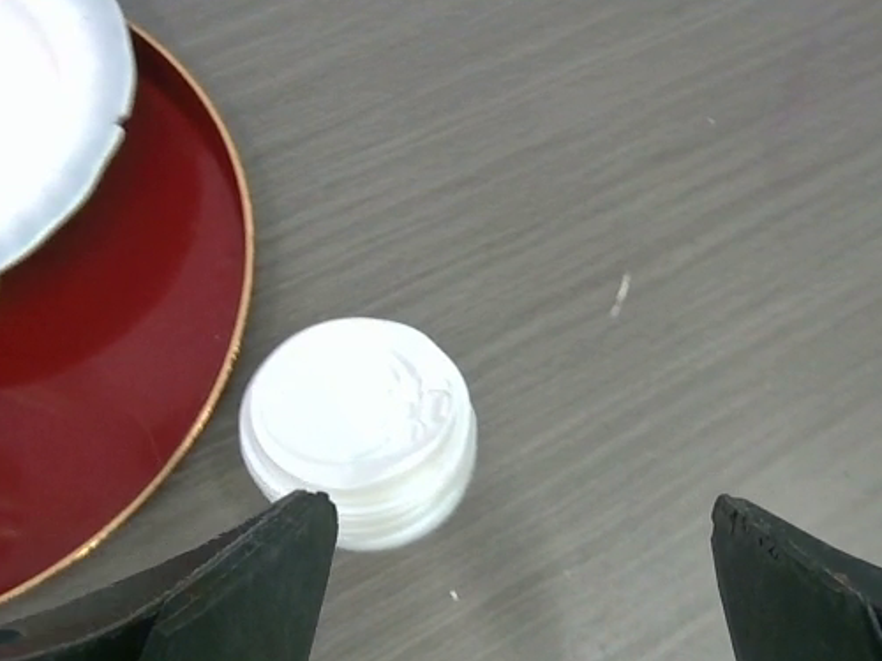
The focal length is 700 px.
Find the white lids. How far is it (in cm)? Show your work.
Location: (358, 429)
Edge pixels: (265, 360), (462, 496)
Span in pixels = sqrt((462 - 265)**2 + (496 - 360)**2) = 239 px
True span ~ 9.5 cm
Depth = focal length * true span / span in pixels = 700 * 9.5 / 239 = 27.8 cm
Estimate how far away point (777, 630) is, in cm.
11.1
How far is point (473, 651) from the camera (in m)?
0.291
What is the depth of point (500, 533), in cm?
30.4
